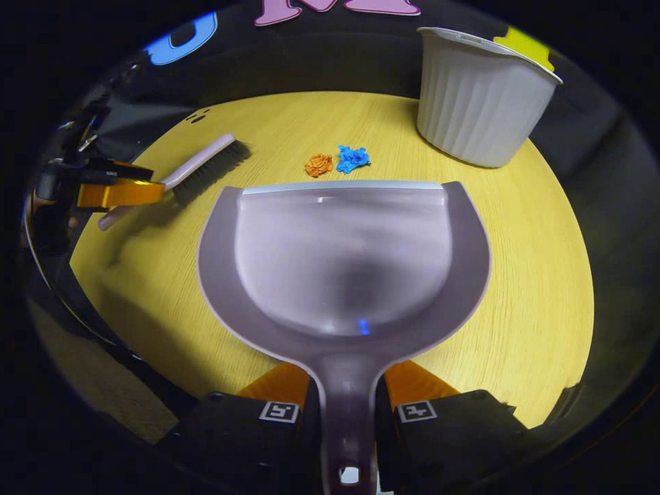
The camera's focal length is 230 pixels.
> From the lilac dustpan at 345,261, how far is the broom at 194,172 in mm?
279
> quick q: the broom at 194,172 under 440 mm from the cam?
Yes.
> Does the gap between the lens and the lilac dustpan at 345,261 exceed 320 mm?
No.
